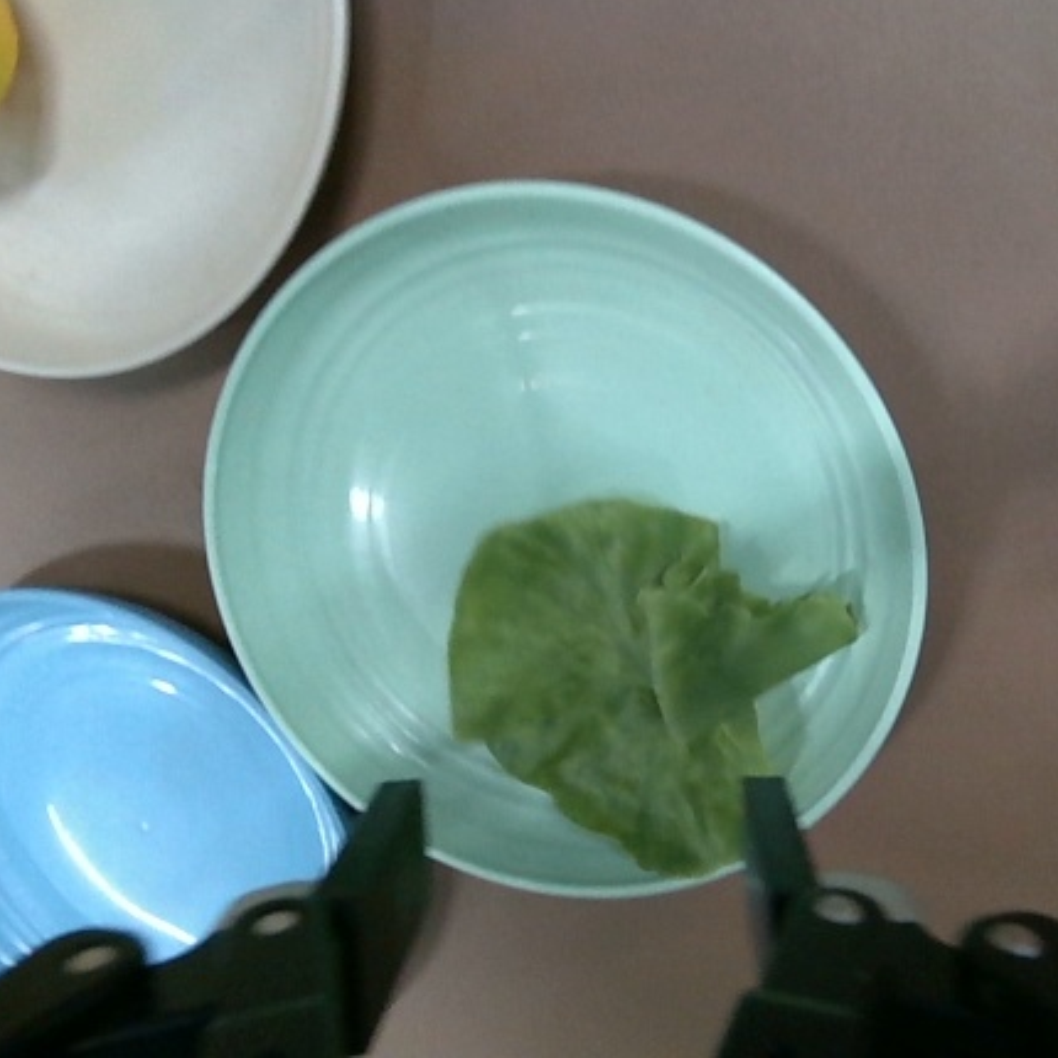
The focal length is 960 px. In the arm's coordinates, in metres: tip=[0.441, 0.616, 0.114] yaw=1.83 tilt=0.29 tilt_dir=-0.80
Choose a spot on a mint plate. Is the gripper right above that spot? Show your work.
Mint plate: at (564, 345)
Going straight down, the gripper lands at: (682, 625)
Error right in the picture ~ -0.033 m
Error up in the picture ~ 0.069 m
Picture right, in the arm's axes = (cos(yaw), sin(yaw)) = (cos(1.83), sin(1.83)) = (-0.256, 0.967)
Picture up, in the arm's axes = (-sin(yaw), cos(yaw)) = (-0.967, -0.256)
Move = error right * picture right + error up * picture up = -0.033 * (-0.256, 0.967) + 0.069 * (-0.967, -0.256) = (-0.058, -0.050) m
Target = tip + move = (0.441, 0.616) + (-0.058, -0.050) = (0.383, 0.566) m
Distance to move = sqrt((-0.058)**2 + (-0.050)**2) = 0.077 m
Lined up (within 0.02 m)? 0.077 >= 0.02, so no
